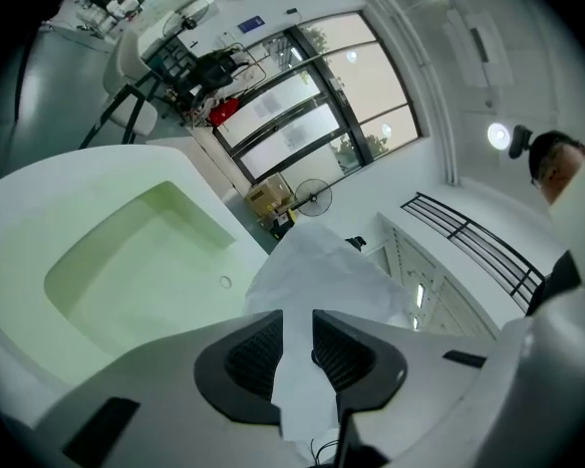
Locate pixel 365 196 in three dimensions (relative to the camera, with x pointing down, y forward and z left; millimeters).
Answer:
(-906, 3343, -1734)

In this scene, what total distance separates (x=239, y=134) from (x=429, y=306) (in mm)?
6133

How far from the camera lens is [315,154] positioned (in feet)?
9.931

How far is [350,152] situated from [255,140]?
206.5 centimetres

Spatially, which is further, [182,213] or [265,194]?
[265,194]

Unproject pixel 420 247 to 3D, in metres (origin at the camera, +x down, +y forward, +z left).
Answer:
(0.241, 2.338, -2.424)

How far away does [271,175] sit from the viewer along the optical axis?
10.417 ft

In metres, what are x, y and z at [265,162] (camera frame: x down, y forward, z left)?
(-1.524, 3.037, 0.576)

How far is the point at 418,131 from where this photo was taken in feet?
9.026

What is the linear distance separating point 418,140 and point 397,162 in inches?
36.42

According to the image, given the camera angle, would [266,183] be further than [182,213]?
Yes

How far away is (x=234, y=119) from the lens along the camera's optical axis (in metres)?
2.511

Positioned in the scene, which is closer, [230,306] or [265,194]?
[230,306]

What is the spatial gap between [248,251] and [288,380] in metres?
0.344

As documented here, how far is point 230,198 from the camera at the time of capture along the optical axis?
2.100 metres

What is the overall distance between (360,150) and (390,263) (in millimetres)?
3666

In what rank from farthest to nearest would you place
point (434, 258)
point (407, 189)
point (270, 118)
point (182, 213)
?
point (407, 189)
point (270, 118)
point (434, 258)
point (182, 213)

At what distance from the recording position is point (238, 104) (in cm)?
237.7

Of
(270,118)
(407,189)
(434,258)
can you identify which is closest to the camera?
(434,258)

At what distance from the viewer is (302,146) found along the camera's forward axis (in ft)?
9.611

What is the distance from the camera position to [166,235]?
0.218 m

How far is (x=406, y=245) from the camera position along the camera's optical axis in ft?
10.658

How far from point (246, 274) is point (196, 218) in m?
0.173
